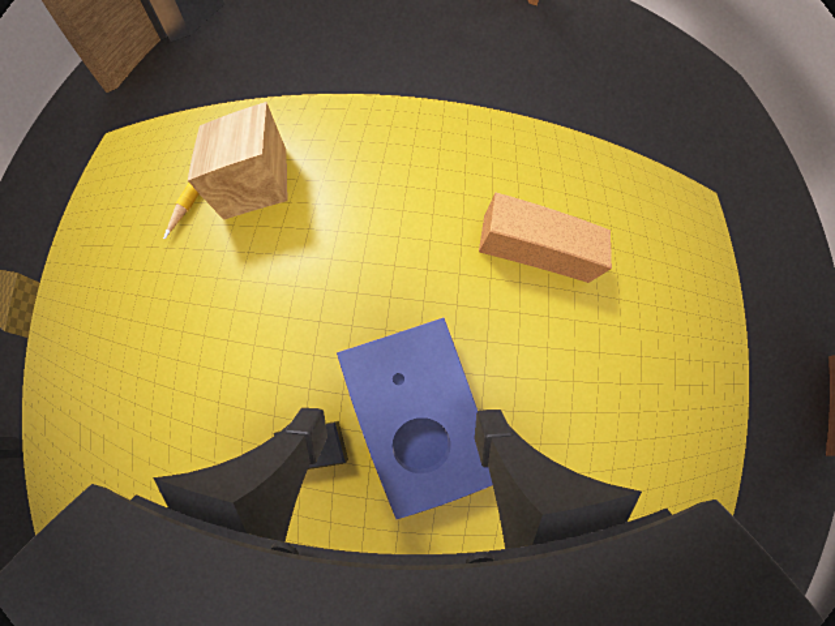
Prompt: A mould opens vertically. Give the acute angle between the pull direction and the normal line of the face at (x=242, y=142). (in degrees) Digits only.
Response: 0

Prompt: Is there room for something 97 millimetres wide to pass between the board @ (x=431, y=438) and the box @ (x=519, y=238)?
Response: No

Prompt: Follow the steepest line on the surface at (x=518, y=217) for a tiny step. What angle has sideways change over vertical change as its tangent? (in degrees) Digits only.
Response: 90

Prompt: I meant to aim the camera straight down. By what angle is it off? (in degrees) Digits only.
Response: 14

